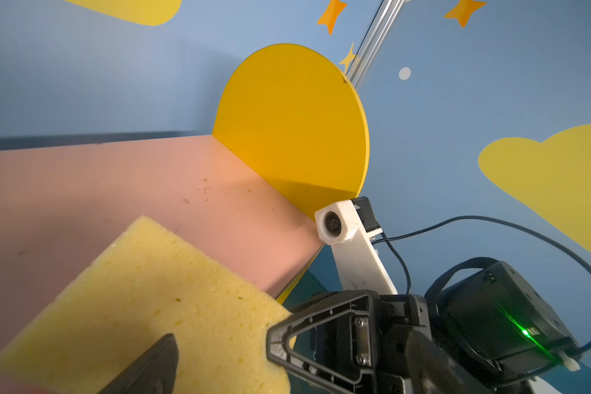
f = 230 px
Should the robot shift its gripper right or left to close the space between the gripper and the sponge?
left
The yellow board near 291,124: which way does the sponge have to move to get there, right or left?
right
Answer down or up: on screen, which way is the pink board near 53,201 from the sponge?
up
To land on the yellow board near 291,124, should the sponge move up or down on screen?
up
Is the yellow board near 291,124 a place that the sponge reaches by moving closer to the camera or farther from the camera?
farther
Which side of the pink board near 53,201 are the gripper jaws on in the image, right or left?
right
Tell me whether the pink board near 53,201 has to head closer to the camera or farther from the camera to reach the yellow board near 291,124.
farther
